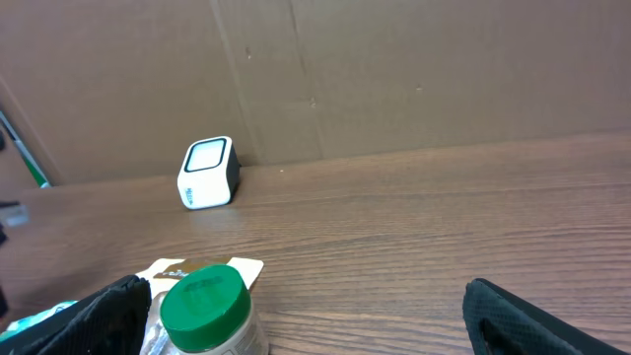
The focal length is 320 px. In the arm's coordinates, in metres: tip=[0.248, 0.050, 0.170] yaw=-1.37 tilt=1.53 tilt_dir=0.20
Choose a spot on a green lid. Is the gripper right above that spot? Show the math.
Green lid: pixel (204, 310)
Spot straight below the gripper: below the image
Gap right in the image ≈ -0.093 m
Gap up in the image ≈ 0.083 m
Image right, in the arm's axes = (cos(yaw), sin(yaw)) = (cos(-1.37), sin(-1.37)) = (0.199, -0.980)
Image up, in the arm's axes = (-sin(yaw), cos(yaw)) = (0.980, 0.199)
Move = gap right * image right + gap up * image up = -0.093 * (0.199, -0.980) + 0.083 * (0.980, 0.199) = (0.063, 0.108) m
New position = tip + move = (0.248, 0.050) + (0.063, 0.108) = (0.311, 0.158) m
Length of the move = sqrt(0.063^2 + 0.108^2) = 0.125 m
Lined up (within 0.02 m)? 0.125 >= 0.02, so no
